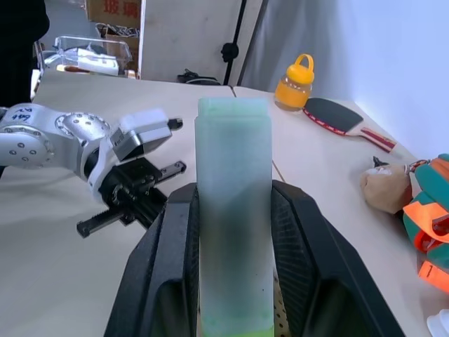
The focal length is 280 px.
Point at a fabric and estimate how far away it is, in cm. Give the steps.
Pixel: (386, 185)
Edges: (382, 166), (391, 213)
Span in pixels = √((391 − 382)² + (213 − 166)²) = 48 px
True span ≈ 7.7 cm
Depth = focal length × true span ÷ span in pixels = 280 × 7.7 ÷ 48 = 44.9 cm
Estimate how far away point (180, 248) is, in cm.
6.4
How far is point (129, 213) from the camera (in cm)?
26.2
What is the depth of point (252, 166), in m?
0.09
